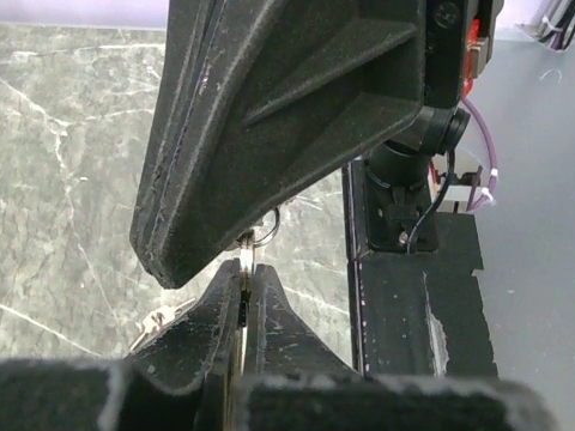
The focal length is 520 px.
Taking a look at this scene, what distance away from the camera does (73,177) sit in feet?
1.805

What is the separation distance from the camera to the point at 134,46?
2.225 ft

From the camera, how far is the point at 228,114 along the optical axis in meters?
0.100

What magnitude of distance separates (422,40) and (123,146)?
50.6cm

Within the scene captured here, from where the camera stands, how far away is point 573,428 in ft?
1.415

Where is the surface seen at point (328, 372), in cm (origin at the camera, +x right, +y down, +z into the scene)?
(0.6, 2.2, 7.1)

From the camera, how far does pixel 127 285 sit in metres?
0.484

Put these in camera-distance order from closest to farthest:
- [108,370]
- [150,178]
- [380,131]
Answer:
[108,370] < [150,178] < [380,131]

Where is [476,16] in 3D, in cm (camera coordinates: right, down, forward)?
(4.6, -4.9, 12.7)

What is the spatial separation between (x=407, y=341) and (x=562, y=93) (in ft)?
1.352

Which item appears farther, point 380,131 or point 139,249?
point 380,131

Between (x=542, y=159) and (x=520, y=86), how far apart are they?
123 millimetres

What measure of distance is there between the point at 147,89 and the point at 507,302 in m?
0.471

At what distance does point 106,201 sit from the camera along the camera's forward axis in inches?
21.07

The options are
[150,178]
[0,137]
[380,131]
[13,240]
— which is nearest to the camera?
[150,178]

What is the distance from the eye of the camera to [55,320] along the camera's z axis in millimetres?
459

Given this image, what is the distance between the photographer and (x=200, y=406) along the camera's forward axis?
0.046m

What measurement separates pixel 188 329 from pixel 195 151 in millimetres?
33

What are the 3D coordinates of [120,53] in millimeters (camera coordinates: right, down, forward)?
(-219, -212, 668)

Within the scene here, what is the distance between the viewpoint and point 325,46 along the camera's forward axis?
0.384 feet

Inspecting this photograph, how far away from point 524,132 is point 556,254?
0.168 metres

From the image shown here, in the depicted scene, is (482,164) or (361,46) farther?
(482,164)
